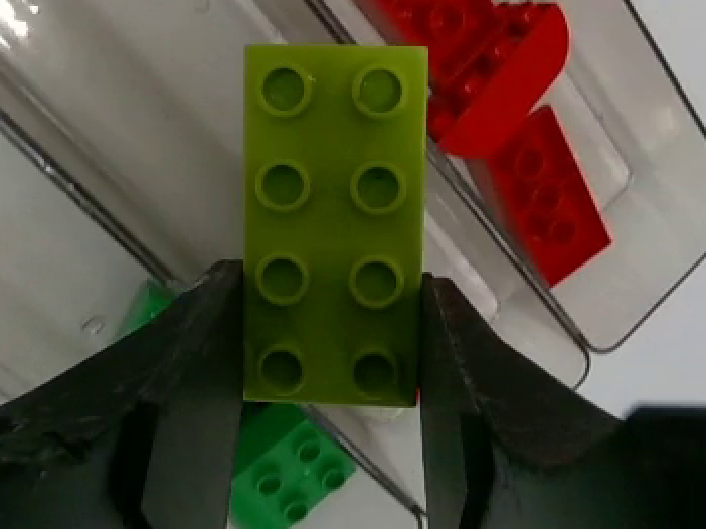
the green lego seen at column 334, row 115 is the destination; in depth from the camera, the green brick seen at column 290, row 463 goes closer
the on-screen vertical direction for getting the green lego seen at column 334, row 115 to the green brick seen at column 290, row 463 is down
